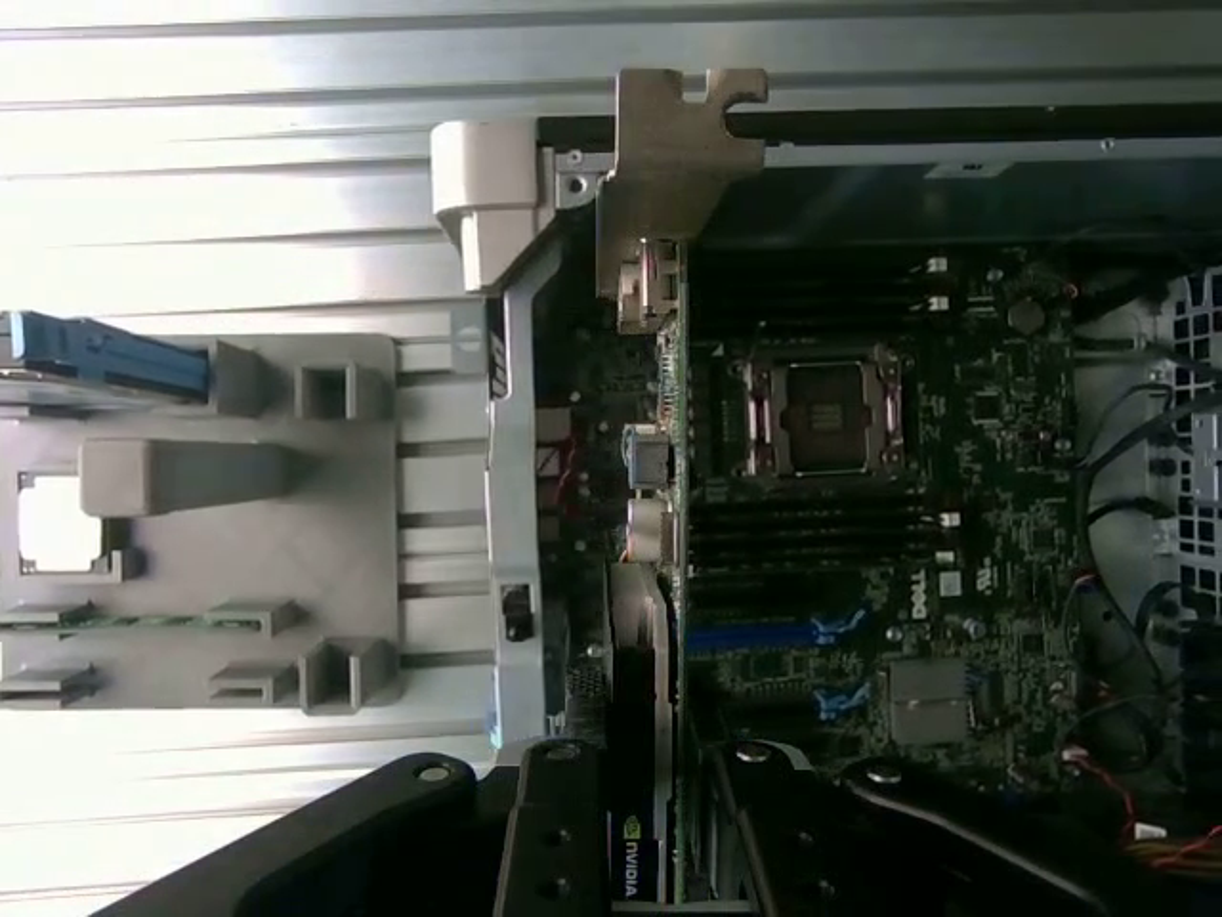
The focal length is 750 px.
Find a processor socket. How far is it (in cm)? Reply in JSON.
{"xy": [825, 415], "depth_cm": 40.7}
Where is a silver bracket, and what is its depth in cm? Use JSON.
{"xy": [676, 151], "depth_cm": 11.9}
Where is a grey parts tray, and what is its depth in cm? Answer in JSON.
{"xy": [239, 587], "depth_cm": 41.5}
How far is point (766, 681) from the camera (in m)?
0.411
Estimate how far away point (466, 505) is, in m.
0.424
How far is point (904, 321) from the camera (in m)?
0.408
